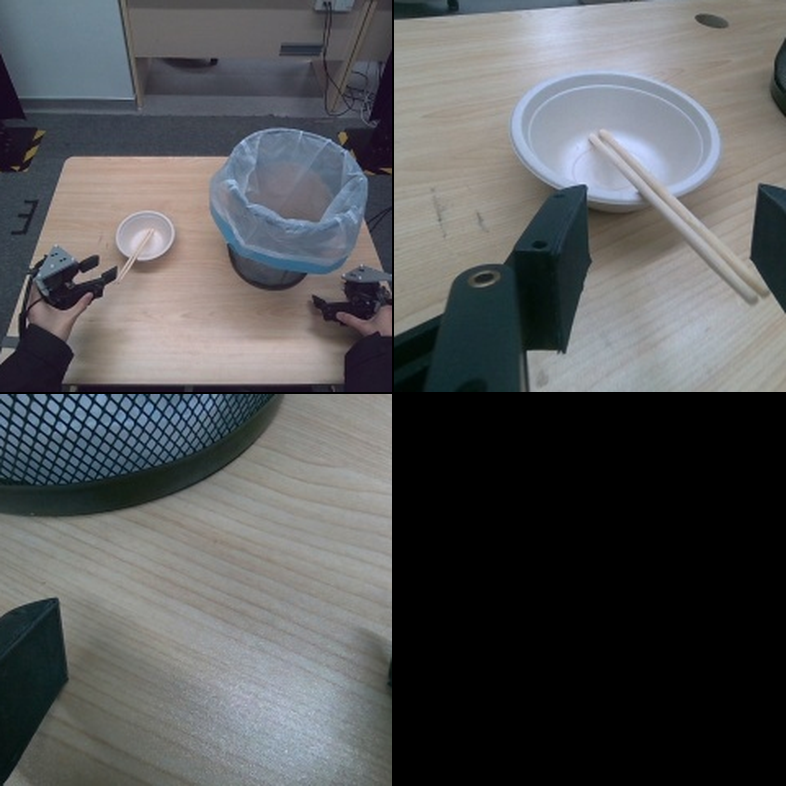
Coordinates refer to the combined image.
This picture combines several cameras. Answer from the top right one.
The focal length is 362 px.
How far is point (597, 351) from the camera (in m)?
0.17
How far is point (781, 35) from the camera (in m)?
0.51
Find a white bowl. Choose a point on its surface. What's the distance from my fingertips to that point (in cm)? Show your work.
Where the fingertips would meet: pixel (666, 216), depth ≈ 11.4 cm
White bowl: pixel (557, 128), depth ≈ 24.7 cm
Forward = object depth - fingertip depth = 24.7 - 11.4 = 13.3 cm
Right of the fingertips ≈ -6.3 cm
Down from the fingertips ≈ -5.1 cm
Total distance = sqrt(forward^2 + right^2 + down^2) = sqrt(13.3^2 + (-6.3)^2 + (-5.1)^2) = 15.6 cm
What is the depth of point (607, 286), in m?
0.20
